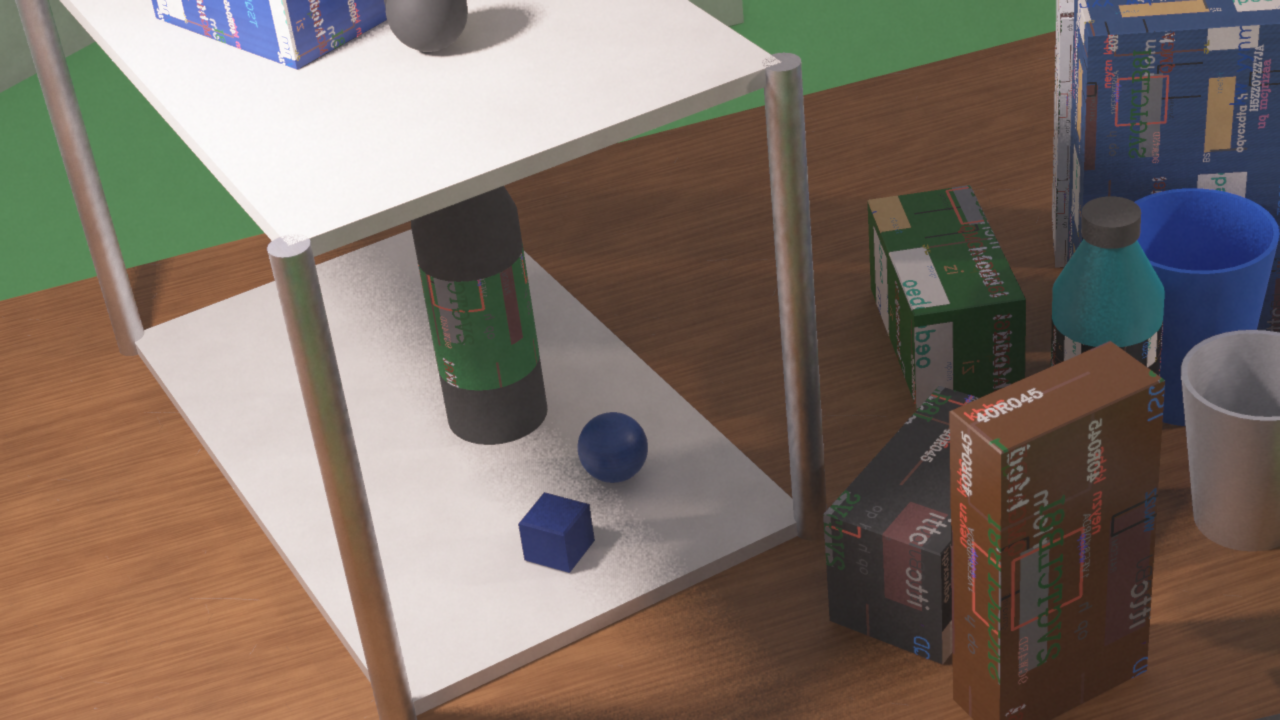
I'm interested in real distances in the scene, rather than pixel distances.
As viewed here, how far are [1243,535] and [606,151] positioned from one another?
0.59 metres

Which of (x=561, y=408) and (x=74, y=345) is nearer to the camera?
(x=561, y=408)

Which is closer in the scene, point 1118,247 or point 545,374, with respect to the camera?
point 1118,247

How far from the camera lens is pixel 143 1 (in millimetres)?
1103

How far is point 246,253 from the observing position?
4.721 ft

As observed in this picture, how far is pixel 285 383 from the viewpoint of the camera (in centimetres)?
129.1

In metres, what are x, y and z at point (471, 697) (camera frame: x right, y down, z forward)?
(-0.086, 0.172, 1.067)

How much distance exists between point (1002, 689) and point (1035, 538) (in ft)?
0.28

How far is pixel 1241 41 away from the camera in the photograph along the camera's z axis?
113.1 centimetres

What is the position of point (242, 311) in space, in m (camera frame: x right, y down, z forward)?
(-0.259, -0.032, 1.362)

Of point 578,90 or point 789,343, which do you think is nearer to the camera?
point 578,90

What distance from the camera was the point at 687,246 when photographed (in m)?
1.39

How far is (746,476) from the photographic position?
3.853ft

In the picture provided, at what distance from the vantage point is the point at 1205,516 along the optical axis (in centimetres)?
110.2

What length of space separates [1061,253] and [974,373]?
0.15 metres

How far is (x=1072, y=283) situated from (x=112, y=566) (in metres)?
0.55

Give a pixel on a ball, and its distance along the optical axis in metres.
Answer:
(612, 447), 1.155 metres

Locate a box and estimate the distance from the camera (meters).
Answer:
(946, 293), 1.200 meters

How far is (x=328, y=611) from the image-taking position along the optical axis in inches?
43.94
